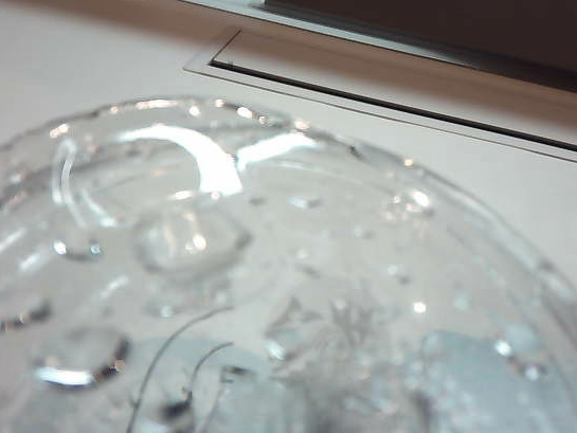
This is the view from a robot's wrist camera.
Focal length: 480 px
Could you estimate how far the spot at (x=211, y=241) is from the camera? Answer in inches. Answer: Roughly 9.8 inches
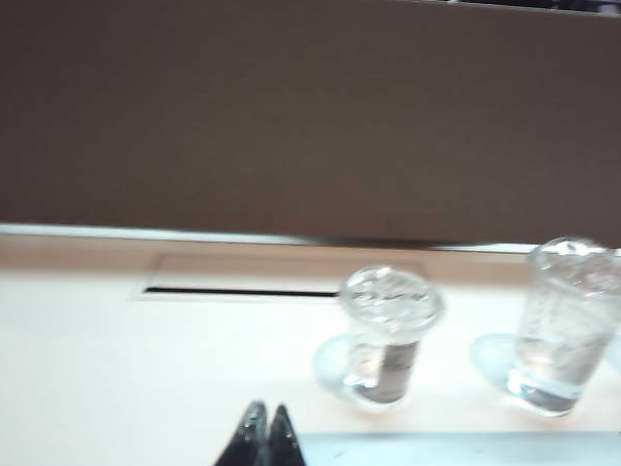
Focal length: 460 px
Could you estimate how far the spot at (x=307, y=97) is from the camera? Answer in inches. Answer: Roughly 23.9 inches
